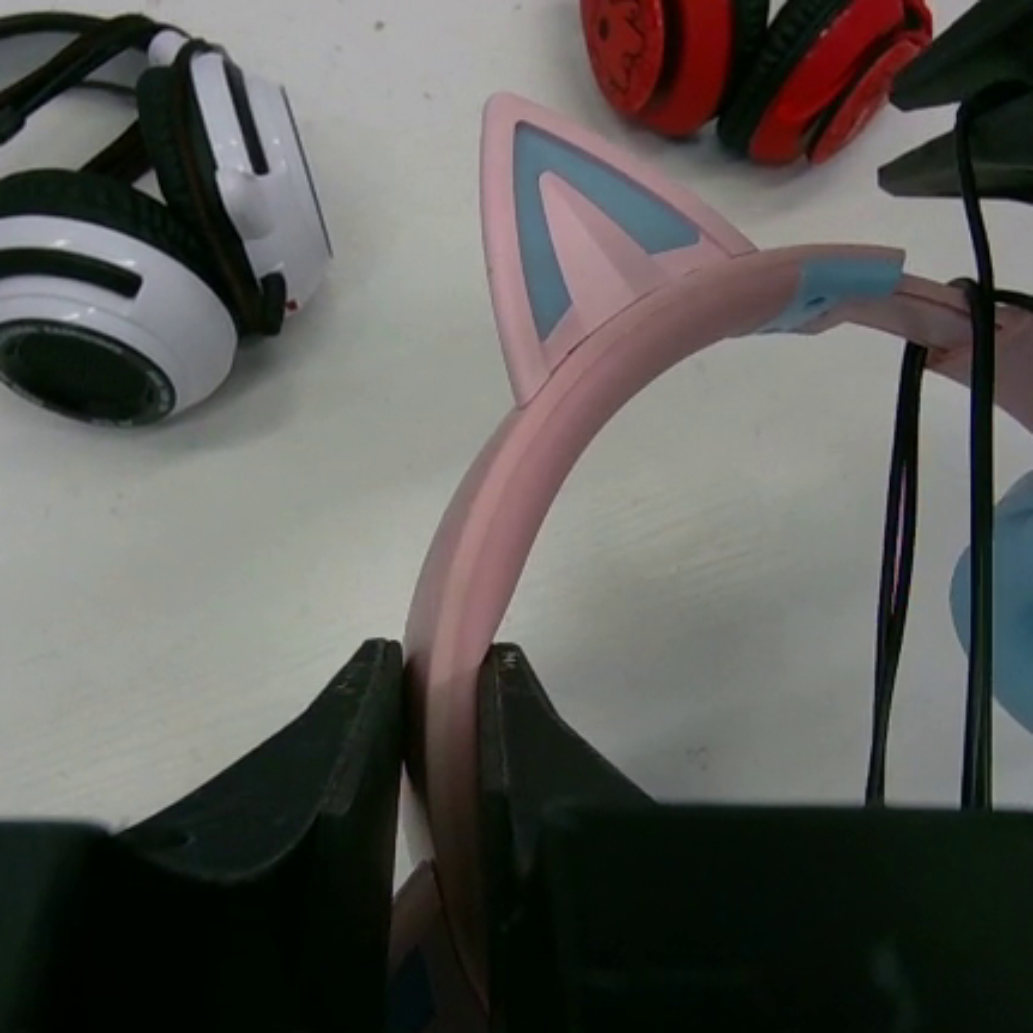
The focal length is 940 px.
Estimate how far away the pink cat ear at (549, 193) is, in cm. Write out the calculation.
True size ≈ 4.0 cm
Edge pixels: (489, 102), (625, 308)
Size in pixels = √((625 - 489)² + (308 - 102)²) = 247 px
Distance = focal length · true size / size in pixels = 940 · 4.0 / 247 = 15.2 cm
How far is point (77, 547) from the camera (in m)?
0.36
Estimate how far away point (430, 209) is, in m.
0.42
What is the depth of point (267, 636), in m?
0.36
